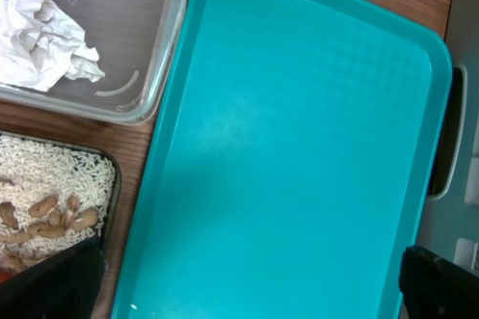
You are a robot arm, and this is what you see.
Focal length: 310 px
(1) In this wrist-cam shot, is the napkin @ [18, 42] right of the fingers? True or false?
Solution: False.
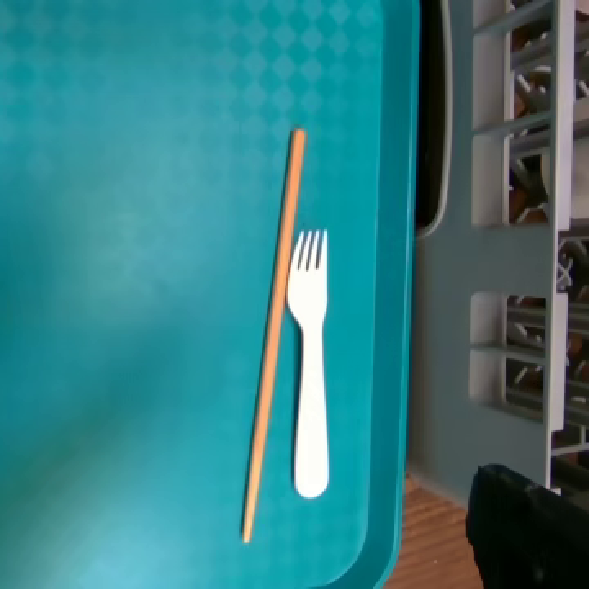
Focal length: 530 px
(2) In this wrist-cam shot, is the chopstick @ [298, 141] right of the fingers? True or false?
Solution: True.
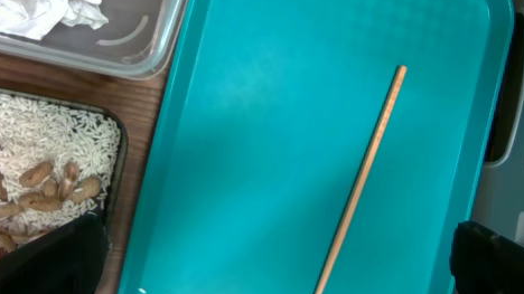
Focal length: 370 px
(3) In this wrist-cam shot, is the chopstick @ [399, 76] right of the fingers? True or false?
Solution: True.
